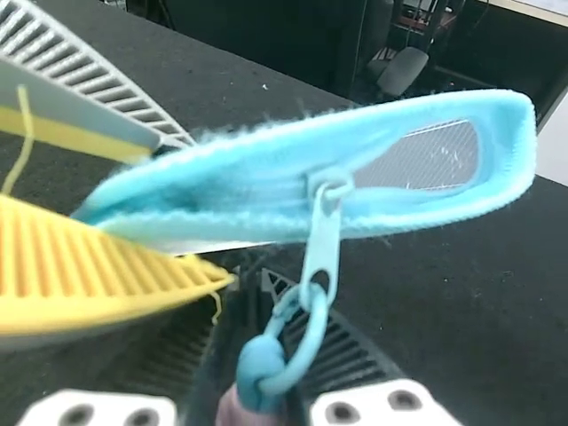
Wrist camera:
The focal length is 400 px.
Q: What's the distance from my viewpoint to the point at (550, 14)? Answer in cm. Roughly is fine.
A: 119 cm
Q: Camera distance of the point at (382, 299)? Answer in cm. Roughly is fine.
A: 25 cm
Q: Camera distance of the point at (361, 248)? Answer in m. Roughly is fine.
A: 0.28 m
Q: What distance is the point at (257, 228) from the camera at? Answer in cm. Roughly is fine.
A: 13 cm
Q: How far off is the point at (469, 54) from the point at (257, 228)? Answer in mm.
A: 1592 mm
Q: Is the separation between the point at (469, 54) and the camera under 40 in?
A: nope
